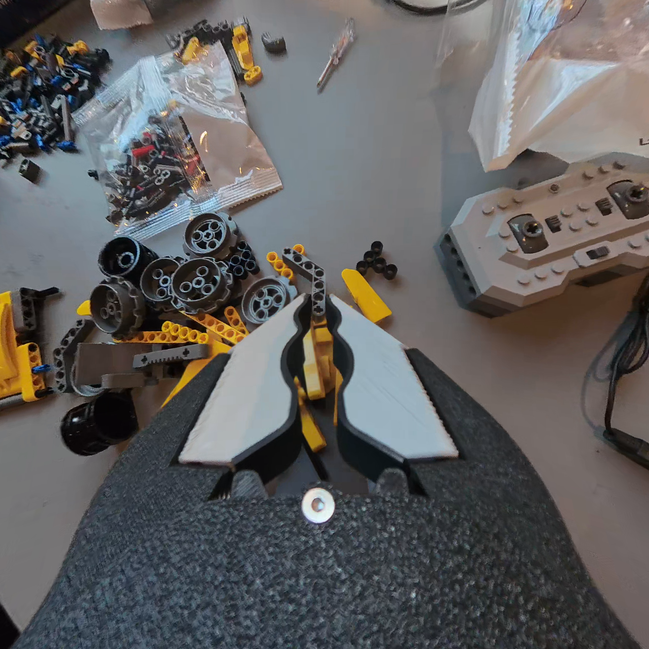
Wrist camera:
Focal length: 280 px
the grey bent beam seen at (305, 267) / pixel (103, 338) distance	0.15 m
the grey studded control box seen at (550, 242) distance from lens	0.14 m
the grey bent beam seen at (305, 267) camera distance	0.16 m
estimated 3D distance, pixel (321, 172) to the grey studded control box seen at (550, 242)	0.15 m
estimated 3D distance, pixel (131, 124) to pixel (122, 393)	0.19 m
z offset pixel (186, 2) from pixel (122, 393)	0.08 m
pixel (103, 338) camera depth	0.19 m
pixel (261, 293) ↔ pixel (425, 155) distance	0.15 m
